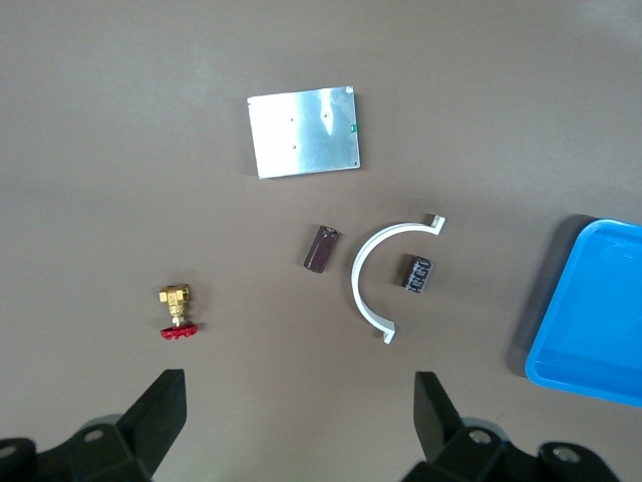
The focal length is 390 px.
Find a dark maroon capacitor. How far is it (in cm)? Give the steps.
Pixel: (326, 238)
Edge pixels: (312, 270), (331, 228)
Size in pixels = √((331 − 312)² + (270 − 228)²) = 46 px
Real size ≈ 6.4 cm
Depth = focal length × real size / size in pixels = 390 × 6.4 / 46 = 54.3 cm
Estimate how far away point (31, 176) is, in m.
0.530
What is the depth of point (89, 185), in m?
0.534
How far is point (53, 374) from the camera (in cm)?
60.3
